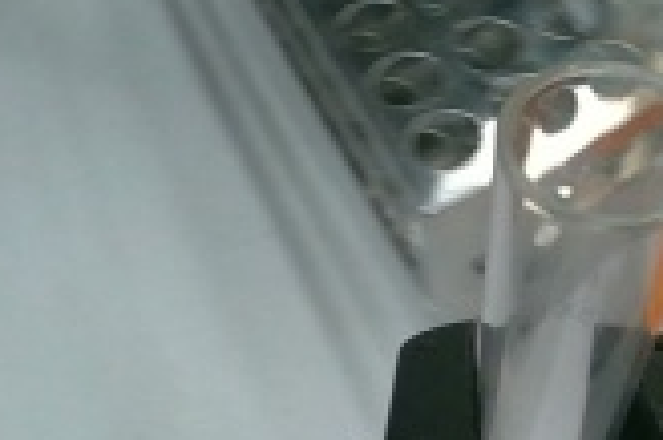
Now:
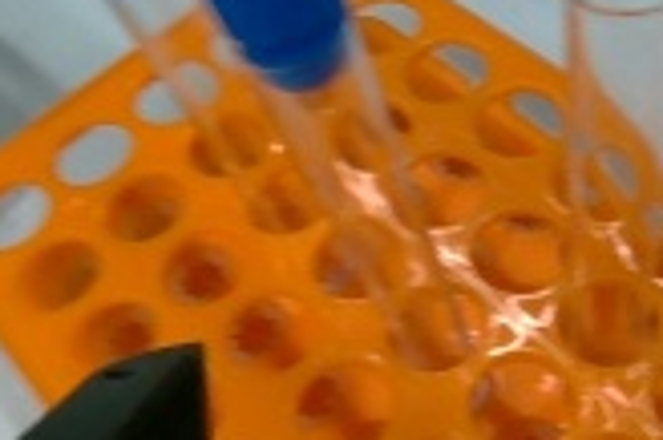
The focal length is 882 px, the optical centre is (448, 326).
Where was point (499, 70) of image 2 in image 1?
out of view
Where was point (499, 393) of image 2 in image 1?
out of view
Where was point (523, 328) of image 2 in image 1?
out of view
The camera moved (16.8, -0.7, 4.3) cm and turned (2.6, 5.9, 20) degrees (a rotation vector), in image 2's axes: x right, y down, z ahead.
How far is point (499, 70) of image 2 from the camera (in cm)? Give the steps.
In image 1: out of view, so can't triangulate
Depth by eye ≈ 19.0 cm
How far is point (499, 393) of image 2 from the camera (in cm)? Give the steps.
In image 1: out of view, so can't triangulate
Depth by eye ≈ 15.6 cm
